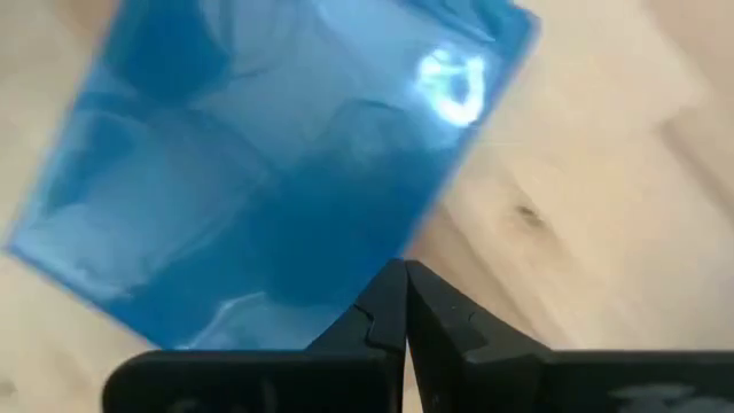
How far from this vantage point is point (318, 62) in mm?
143

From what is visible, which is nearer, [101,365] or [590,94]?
[590,94]

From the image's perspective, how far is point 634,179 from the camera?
0.435 feet

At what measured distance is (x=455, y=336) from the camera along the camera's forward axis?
63 mm

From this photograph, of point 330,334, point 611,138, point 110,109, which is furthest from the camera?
point 110,109

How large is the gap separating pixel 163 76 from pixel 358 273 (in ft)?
0.366

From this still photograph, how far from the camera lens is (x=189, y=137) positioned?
150 mm

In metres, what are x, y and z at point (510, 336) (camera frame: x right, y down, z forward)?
(0.024, 0.021, 0.063)

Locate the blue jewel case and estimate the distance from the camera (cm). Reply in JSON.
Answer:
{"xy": [287, 172], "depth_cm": 14.7}

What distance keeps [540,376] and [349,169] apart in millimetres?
114

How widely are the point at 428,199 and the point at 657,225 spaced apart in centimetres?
8.2

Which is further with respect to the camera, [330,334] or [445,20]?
[445,20]

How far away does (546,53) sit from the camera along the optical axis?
13.4cm

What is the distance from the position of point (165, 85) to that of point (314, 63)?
0.204ft

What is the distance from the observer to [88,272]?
0.518 feet

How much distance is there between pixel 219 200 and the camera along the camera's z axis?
0.493ft

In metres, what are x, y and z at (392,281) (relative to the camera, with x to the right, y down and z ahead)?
(0.006, 0.017, 0.088)

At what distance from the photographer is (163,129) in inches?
5.95
